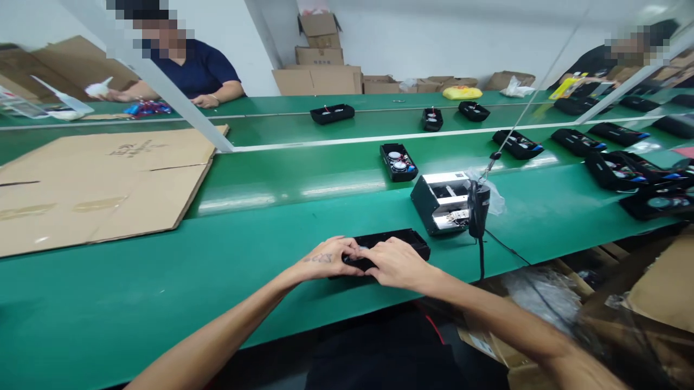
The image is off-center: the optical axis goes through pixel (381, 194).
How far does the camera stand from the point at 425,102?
46.62 inches

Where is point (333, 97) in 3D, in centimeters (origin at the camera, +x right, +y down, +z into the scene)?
(-33.2, -88.2, 117.0)

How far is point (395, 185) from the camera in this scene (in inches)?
24.93

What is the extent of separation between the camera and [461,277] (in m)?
0.402

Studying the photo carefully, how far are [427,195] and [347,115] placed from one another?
2.661 feet

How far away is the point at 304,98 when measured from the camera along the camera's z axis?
1.136 meters

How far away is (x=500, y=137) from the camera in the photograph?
882mm

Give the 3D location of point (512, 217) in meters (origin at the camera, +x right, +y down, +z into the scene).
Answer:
(0.432, 0.098, 0.558)

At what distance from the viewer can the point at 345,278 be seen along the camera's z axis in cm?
39.3

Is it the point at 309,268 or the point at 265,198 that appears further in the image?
the point at 265,198

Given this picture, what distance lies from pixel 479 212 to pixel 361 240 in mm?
284

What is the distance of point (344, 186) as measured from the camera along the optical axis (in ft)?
1.987

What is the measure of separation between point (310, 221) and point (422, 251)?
327 mm

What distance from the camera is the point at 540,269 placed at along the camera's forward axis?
0.825 meters

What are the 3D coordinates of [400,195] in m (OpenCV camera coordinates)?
(0.064, 0.006, 0.573)

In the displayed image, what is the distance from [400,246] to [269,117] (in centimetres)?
113.4

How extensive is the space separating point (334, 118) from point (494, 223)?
0.976 meters

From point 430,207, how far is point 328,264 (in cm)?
28.6

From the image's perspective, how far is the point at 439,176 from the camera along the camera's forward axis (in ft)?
1.488
